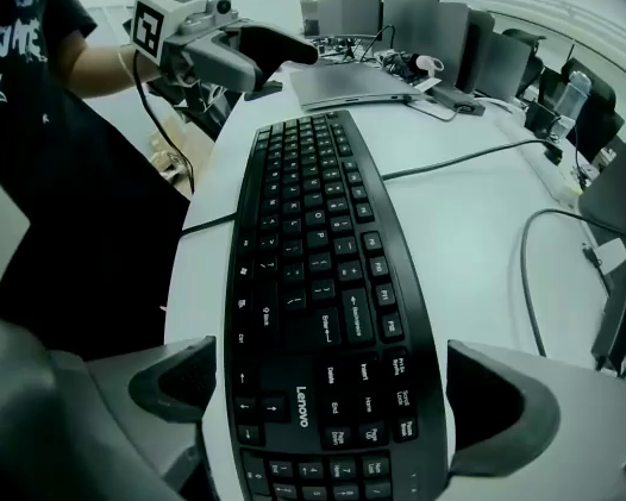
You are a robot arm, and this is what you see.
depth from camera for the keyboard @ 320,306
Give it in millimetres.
Approximately 115 millimetres.
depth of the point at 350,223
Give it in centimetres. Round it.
Approximately 14 centimetres.
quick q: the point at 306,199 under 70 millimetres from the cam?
Nope.
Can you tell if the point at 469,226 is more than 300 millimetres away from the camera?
Nope.
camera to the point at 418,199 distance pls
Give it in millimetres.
Approximately 170 millimetres.
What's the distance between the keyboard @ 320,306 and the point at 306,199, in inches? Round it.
Approximately 4 inches.
